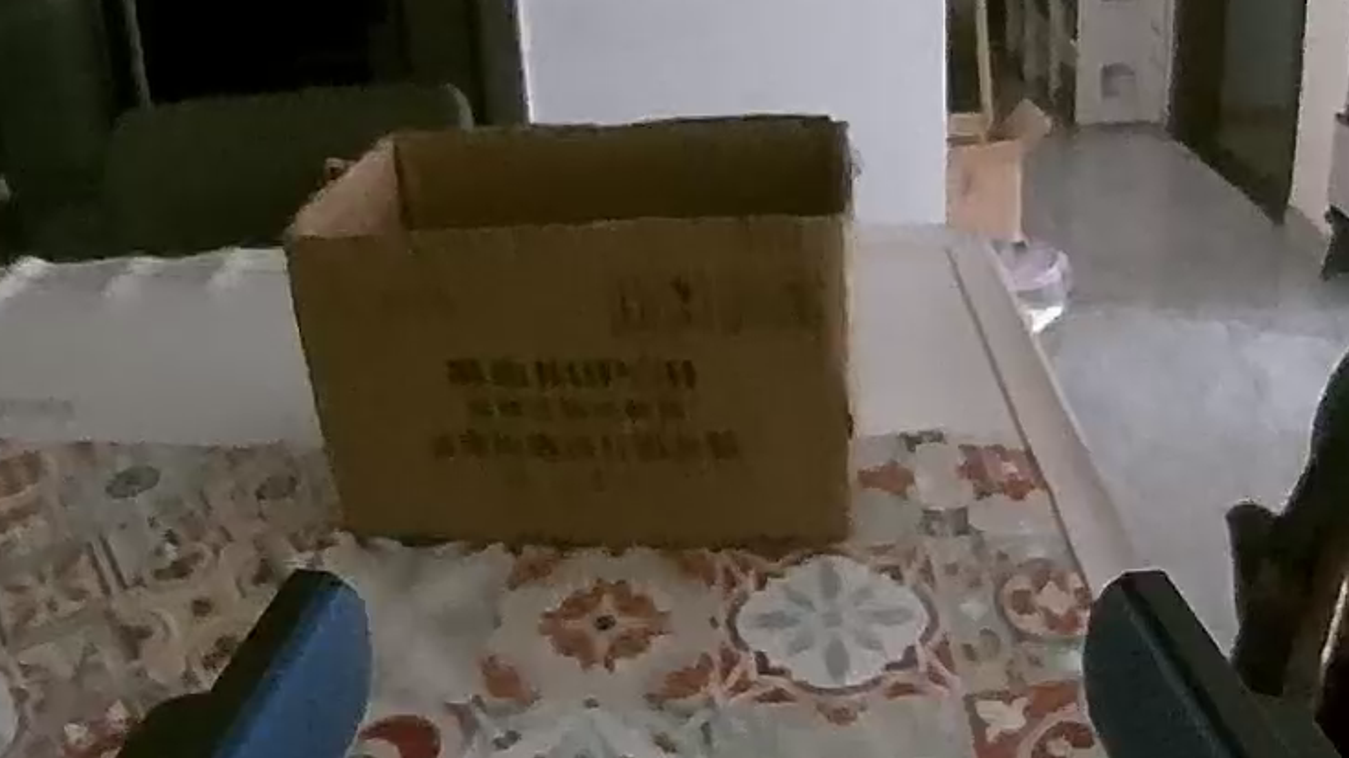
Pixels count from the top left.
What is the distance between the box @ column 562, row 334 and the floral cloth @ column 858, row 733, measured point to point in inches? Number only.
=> 7.5
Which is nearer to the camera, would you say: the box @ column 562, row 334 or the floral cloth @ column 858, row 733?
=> floral cloth
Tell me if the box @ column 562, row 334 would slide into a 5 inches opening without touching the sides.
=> no
